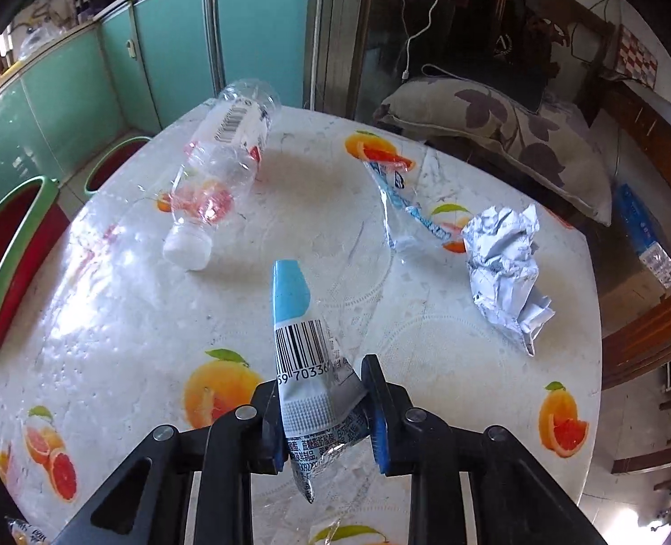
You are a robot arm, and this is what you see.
### How far apart, point to point, are the surface at (509, 323) and the surface at (108, 272) (cm)? No need to be exact. Return JSON.
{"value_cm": 29}

### How far are the surface at (272, 338) and the surface at (152, 161) from each other (cm)? No need to be exact. Return JSON.
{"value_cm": 24}

### How far away does the surface at (421, 198) sit from the point where this was shot (cm)? No need to be exact. Return JSON.
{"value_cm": 23}

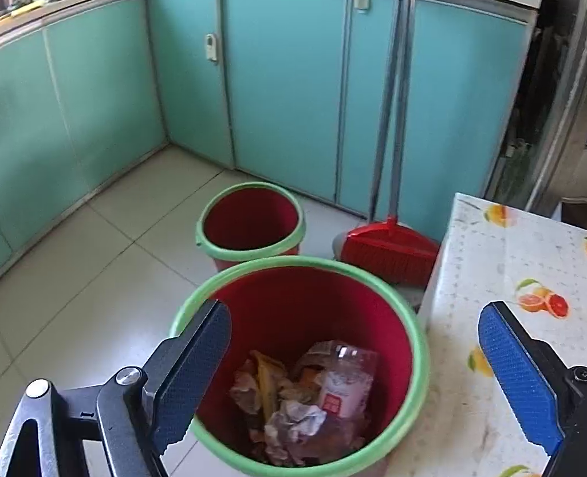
### How far apart, point to point, are the surface at (360, 213) and the surface at (306, 65) (cm)? No need to be exact. Return JSON.
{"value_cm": 49}

### How far are the surface at (106, 100) and the surface at (331, 133) from each other (cm)? No need to be exact. Return JSON.
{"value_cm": 88}

### How far away does the surface at (306, 65) sit from the point where this was shot (cm)? No need to be exact. Return JSON.
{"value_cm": 87}

